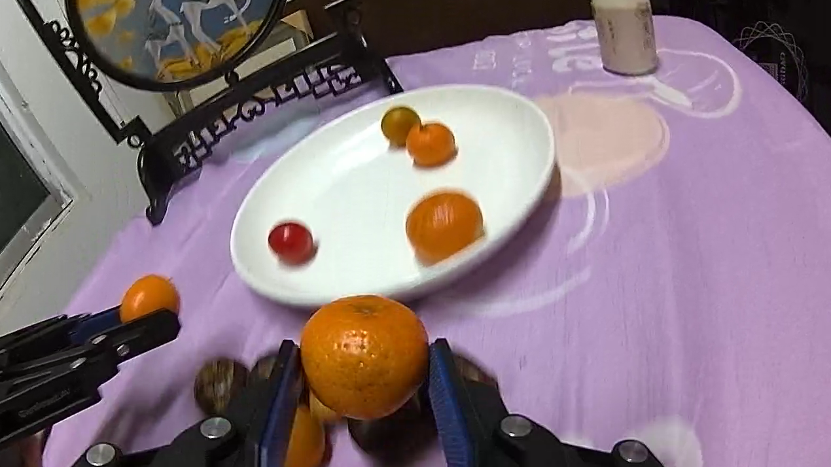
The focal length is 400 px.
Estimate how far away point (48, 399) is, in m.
0.115
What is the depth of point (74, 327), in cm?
19.1
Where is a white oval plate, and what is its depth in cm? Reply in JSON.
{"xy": [353, 189], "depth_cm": 34.5}
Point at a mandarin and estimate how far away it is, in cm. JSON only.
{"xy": [443, 222], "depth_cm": 21.8}
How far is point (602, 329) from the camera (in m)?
0.169
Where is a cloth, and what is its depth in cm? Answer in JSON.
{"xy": [701, 298], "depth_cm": 14.8}
